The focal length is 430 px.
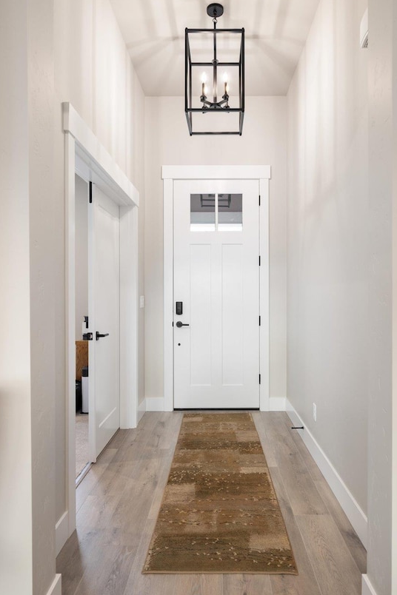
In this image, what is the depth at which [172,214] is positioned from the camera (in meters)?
4.28

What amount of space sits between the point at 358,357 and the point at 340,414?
475 millimetres

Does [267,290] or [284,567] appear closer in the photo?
[284,567]

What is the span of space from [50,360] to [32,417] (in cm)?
23

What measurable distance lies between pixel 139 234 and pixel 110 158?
44.6 inches

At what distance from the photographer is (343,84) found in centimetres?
241

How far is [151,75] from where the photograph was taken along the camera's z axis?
12.6ft

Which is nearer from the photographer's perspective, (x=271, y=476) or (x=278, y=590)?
(x=278, y=590)

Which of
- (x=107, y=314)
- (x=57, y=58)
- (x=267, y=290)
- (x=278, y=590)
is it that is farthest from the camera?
(x=267, y=290)

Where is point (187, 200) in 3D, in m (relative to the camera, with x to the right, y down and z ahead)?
(-0.10, -0.97, 4.27)

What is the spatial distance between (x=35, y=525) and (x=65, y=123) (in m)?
1.70

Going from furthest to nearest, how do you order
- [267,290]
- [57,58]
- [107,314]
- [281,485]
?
[267,290] → [107,314] → [281,485] → [57,58]

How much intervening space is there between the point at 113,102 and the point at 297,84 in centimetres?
166

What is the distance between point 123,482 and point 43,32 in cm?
236

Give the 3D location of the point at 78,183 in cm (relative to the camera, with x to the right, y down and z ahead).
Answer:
(-146, -139, 527)

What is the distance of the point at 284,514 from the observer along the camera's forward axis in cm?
222

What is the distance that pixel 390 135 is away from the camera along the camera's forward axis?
135cm

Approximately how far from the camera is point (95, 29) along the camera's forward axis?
8.54 feet

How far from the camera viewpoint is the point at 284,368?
4258mm

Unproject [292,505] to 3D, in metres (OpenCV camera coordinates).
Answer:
(0.51, 1.14, 2.33)

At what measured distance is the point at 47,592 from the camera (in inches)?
58.8

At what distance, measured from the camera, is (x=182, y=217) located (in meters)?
4.28
